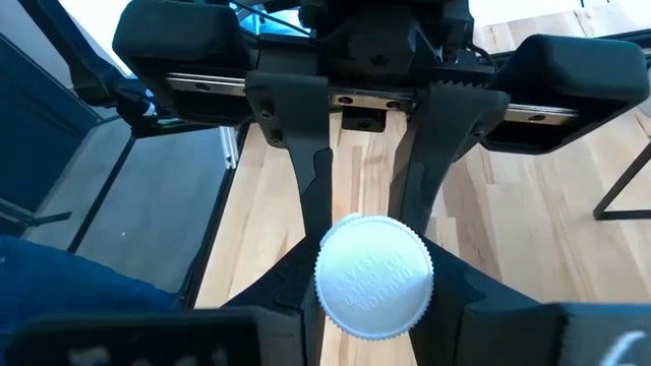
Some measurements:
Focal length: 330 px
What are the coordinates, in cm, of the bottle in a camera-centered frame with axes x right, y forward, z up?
0.5, 7.0, -2.6
